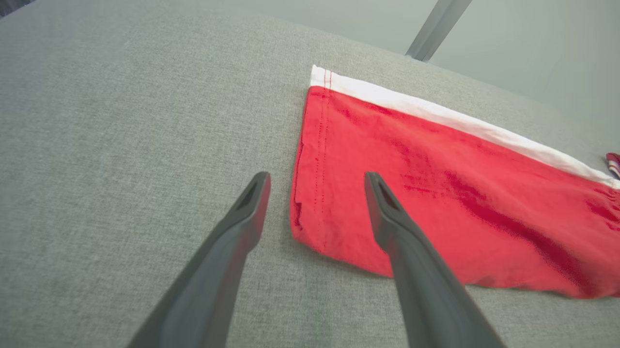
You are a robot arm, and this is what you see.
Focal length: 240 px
Operator: Tell me the distance from the viewpoint to pixel column 347, row 212. I need it in cm.
Robot: approx. 14.4cm
Operator: What is the depth value of the shorts at column 436, row 193, in cm?
Robot: approx. 16.7cm
Operator: I need to know which is nearer the camera, pixel column 205, row 227 or pixel column 419, row 309.
Robot: pixel column 419, row 309
Operator: What's the distance from my viewpoint to pixel column 288, row 111, in cm?
Robot: approx. 20.2cm
Operator: Find the distance between pixel column 164, row 210 and the camera. I need it in cm.
Robot: approx. 13.6cm
Operator: Give me the depth of pixel column 319, row 299. I need it in cm.
Robot: approx. 13.2cm
Operator: Say how far the shorts at column 436, row 193 is from pixel column 419, row 309. I need it in cm.
Robot: approx. 12.5cm
Operator: So is pixel column 334, row 266 further from the camera than 30cm, would you say? (Y/N)
Robot: N
